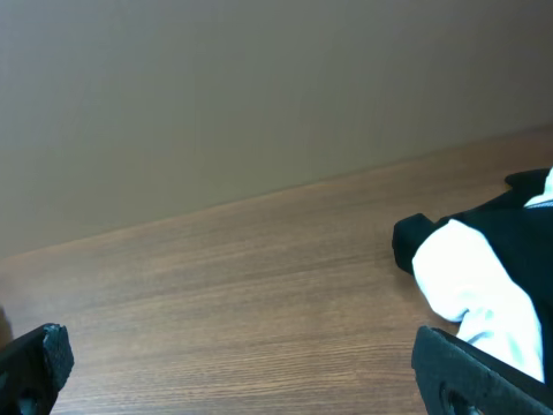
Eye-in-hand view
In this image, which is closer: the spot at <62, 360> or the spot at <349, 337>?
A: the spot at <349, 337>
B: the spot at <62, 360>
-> B: the spot at <62, 360>
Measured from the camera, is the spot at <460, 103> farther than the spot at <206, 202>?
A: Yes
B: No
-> B: No
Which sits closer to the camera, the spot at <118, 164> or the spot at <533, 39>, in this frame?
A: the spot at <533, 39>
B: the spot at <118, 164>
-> A: the spot at <533, 39>
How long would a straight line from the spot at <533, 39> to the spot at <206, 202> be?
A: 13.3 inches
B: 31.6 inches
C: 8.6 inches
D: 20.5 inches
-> D: 20.5 inches
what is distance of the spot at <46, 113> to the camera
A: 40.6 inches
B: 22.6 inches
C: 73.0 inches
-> B: 22.6 inches
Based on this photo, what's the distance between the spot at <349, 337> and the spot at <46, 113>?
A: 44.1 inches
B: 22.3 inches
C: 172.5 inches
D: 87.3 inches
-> B: 22.3 inches
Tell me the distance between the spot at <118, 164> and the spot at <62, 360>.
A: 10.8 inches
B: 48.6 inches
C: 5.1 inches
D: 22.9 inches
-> D: 22.9 inches
